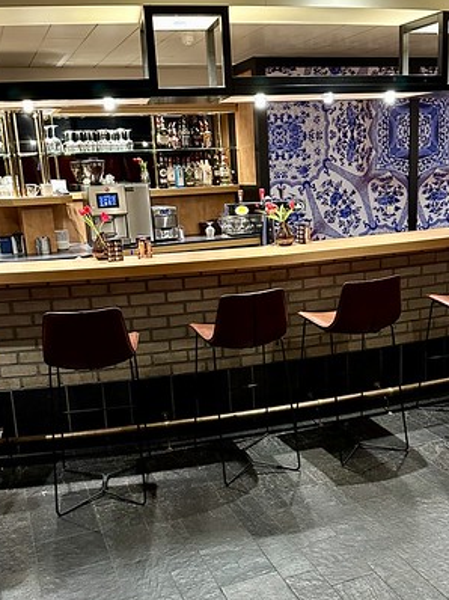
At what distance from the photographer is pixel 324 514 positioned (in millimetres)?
3252

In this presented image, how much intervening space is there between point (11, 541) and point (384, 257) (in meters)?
2.92

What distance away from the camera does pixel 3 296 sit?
13.1 feet

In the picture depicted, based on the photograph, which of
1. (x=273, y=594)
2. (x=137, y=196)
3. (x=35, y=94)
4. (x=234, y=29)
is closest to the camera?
(x=273, y=594)

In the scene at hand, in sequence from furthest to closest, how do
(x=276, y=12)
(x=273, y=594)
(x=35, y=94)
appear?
1. (x=276, y=12)
2. (x=35, y=94)
3. (x=273, y=594)

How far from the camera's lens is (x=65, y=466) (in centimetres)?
398

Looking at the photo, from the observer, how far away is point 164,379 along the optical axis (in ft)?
14.0

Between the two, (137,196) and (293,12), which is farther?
(137,196)

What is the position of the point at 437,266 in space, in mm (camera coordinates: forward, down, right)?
(4744, -245, 1550)

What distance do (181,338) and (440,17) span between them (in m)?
3.01

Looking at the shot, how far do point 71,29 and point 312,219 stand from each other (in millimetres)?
3577

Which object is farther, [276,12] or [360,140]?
[360,140]

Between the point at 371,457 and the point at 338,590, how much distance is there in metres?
1.31

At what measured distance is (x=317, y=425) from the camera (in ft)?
14.4

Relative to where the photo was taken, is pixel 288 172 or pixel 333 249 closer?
pixel 333 249

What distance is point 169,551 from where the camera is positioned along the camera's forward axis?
9.88 ft

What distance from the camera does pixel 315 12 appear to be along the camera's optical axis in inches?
189

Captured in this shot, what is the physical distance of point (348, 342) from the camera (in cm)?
457

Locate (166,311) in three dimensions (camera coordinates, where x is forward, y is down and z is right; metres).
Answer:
(4.19, 0.07, -0.37)

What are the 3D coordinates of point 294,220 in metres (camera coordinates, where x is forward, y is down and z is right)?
(8.04, -0.96, 0.86)

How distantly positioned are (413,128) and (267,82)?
4522 mm

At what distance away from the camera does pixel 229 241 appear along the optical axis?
24.7 feet

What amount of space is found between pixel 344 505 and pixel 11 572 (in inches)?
64.2
